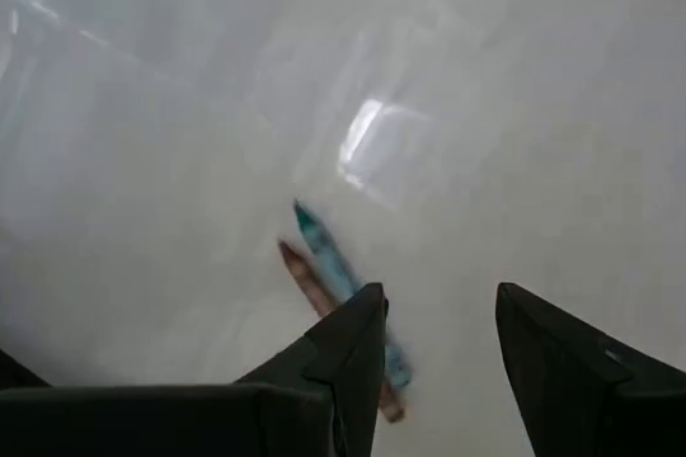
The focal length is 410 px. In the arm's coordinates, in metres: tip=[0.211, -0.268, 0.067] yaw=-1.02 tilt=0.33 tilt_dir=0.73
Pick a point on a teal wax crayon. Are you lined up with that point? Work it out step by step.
Teal wax crayon: at (336, 273)
Where the gripper would land: (437, 276)
Offset right in the picture ≈ -0.042 m
Offset up in the picture ≈ 0.000 m
Picture right, in the arm's axes = (cos(yaw), sin(yaw)) = (cos(-1.02), sin(-1.02)) = (0.523, -0.852)
Picture up, in the arm's axes = (-sin(yaw), cos(yaw)) = (0.852, 0.523)
Move = offset right × picture right + offset up × picture up = -0.042 × (0.523, -0.852) + 0.000 × (0.852, 0.523) = (-0.022, 0.036) m
New position = tip + move = (0.211, -0.268) + (-0.022, 0.036) = (0.189, -0.232) m
Distance to move = √((-0.022)² + 0.036²) = 0.042 m
Lined up (within 0.02 m)? 0.042 ≥ 0.02, so no
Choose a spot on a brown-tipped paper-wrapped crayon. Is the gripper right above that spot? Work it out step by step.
Brown-tipped paper-wrapped crayon: at (324, 297)
Where the gripper would land: (437, 276)
Offset right in the picture ≈ -0.048 m
Offset up in the picture ≈ -0.011 m
Picture right, in the arm's axes = (cos(yaw), sin(yaw)) = (cos(-1.02), sin(-1.02)) = (0.523, -0.852)
Picture up, in the arm's axes = (-sin(yaw), cos(yaw)) = (0.852, 0.523)
Move = offset right × picture right + offset up × picture up = -0.048 × (0.523, -0.852) + (-0.011) × (0.852, 0.523) = (-0.034, 0.035) m
New position = tip + move = (0.211, -0.268) + (-0.034, 0.035) = (0.177, -0.233) m
Distance to move = √((-0.034)² + 0.035²) = 0.049 m
Lined up (within 0.02 m)? 0.049 ≥ 0.02, so no
